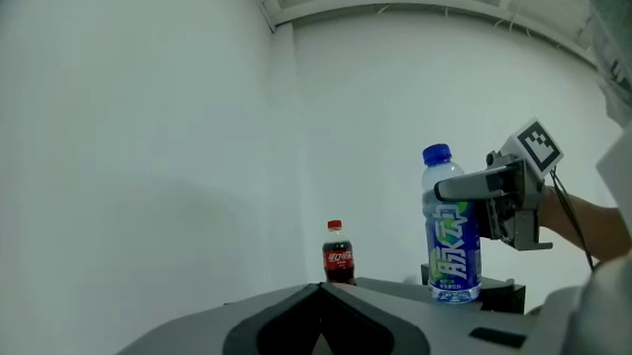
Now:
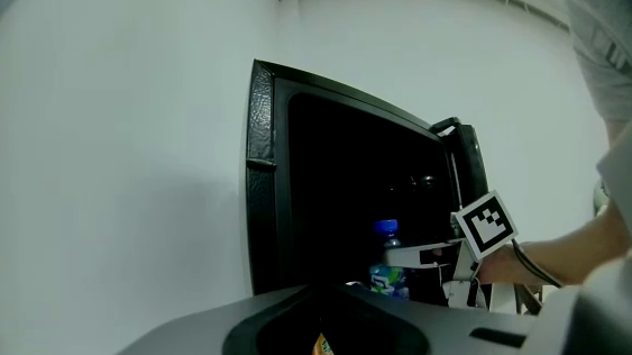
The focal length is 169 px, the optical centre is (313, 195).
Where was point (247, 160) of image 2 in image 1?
moved
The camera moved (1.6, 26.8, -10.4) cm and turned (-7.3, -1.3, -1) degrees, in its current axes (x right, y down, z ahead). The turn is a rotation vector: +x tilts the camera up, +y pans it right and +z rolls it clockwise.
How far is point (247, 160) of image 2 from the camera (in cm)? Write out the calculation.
Match in image 1: it moved, so can't triangulate
Depth ≈ 12.8 cm
